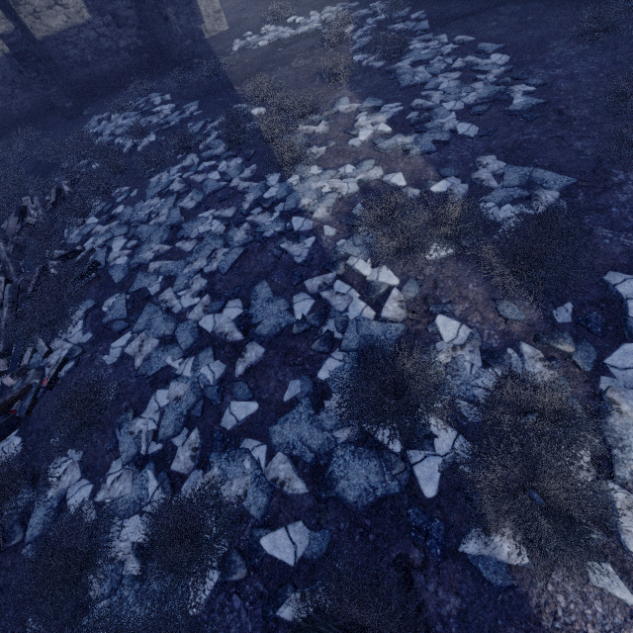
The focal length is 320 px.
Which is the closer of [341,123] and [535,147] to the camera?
[535,147]

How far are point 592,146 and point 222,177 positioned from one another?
6888 millimetres

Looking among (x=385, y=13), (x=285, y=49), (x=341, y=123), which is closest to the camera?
(x=341, y=123)

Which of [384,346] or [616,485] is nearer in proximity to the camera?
[616,485]

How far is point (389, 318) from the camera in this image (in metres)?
4.10

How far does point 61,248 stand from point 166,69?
35.6ft

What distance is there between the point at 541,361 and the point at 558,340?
34cm

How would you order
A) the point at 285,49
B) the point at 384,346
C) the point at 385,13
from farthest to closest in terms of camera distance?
the point at 285,49 > the point at 385,13 > the point at 384,346

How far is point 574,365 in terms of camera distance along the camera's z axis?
10.9ft

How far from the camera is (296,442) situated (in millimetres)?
3496

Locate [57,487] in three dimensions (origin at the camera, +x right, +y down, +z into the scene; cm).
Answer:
(-319, 210, 390)

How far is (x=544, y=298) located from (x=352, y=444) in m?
2.87

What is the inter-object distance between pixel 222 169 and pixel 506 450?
753cm

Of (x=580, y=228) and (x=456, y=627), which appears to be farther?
(x=580, y=228)

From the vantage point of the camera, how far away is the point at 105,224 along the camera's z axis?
7.30 meters

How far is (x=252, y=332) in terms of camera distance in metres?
4.49

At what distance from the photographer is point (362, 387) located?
3.43 meters

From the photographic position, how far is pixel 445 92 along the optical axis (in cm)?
682

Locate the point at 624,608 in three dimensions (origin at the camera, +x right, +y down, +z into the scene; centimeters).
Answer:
(228, 216, 234)

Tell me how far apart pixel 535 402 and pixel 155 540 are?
3.98 meters

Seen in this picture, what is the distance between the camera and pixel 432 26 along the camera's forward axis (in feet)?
29.9

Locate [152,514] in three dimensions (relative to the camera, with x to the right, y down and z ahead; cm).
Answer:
(-167, 203, 324)

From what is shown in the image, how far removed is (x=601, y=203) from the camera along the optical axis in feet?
14.3
